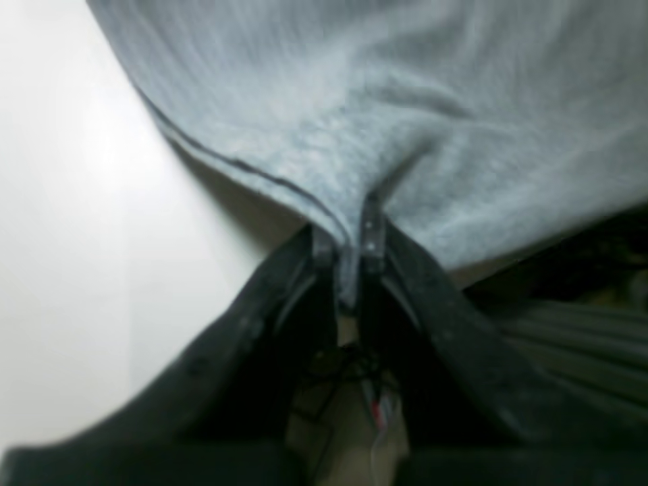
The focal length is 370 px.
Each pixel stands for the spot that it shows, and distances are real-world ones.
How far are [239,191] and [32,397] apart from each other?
115 mm

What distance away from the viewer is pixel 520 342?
1.030ft

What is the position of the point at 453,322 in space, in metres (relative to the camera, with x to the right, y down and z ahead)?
(0.025, 0.015, 0.068)

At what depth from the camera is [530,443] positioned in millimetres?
45

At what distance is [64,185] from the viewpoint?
15.7cm

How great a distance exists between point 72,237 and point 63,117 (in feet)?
0.163

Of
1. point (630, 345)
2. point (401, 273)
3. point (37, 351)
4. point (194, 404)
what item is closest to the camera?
point (194, 404)

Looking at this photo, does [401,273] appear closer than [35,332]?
Yes

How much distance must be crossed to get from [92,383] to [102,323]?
2.4 centimetres

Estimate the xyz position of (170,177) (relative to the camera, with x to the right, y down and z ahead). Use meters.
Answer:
(-0.067, -0.029, 0.167)

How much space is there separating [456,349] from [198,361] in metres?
0.045

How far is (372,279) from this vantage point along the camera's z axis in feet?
0.293

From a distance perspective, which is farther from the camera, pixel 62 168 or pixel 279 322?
pixel 62 168

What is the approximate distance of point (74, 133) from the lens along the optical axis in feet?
0.522

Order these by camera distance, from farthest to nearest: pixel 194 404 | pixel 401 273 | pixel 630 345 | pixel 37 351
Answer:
1. pixel 630 345
2. pixel 37 351
3. pixel 401 273
4. pixel 194 404

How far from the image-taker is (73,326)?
0.507ft

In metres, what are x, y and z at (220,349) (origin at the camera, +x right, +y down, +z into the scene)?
(-0.019, 0.019, 0.068)

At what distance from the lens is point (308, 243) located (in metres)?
0.100

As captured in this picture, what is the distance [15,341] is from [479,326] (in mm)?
172

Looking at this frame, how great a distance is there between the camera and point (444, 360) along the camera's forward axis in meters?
0.060

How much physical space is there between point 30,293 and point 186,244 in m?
0.060

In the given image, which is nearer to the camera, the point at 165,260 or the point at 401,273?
the point at 401,273

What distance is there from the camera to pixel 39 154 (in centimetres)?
15.6
